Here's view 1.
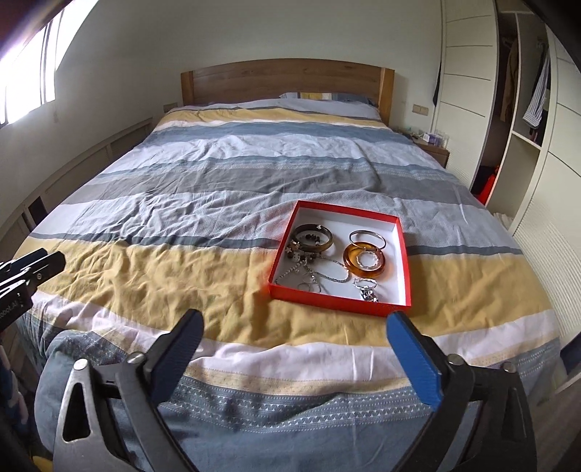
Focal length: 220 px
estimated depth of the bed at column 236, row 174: 61 cm
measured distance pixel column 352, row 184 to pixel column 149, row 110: 228 cm
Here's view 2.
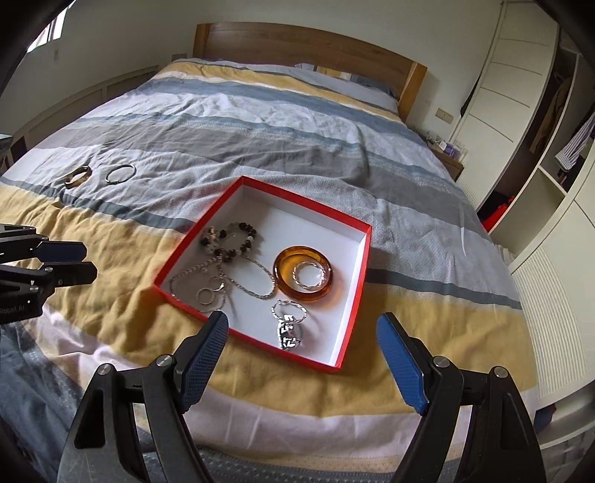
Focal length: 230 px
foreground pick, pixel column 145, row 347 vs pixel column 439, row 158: pixel column 145, row 347
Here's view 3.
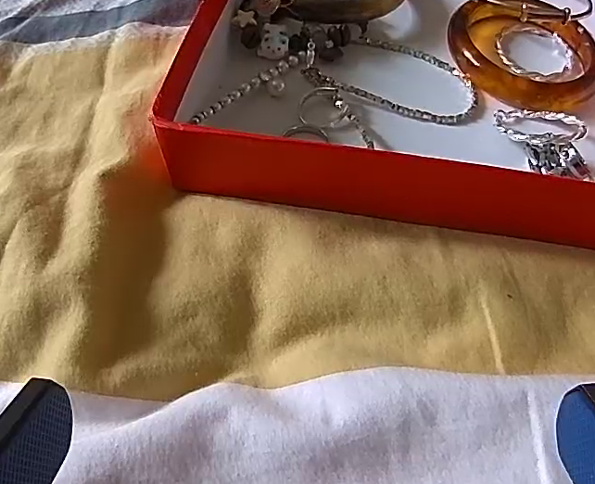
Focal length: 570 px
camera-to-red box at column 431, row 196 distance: 18 cm
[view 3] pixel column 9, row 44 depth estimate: 26 cm
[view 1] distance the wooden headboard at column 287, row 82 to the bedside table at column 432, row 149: 131 cm
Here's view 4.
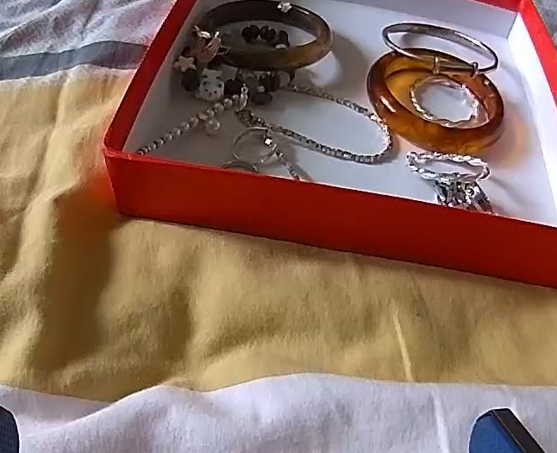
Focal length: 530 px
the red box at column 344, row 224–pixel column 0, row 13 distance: 29 cm
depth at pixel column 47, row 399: 15 cm
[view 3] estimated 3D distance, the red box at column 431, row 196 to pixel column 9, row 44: 22 cm
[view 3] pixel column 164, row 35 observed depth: 25 cm
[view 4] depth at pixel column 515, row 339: 18 cm
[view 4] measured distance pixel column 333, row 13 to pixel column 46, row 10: 18 cm
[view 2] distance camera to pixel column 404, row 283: 30 cm
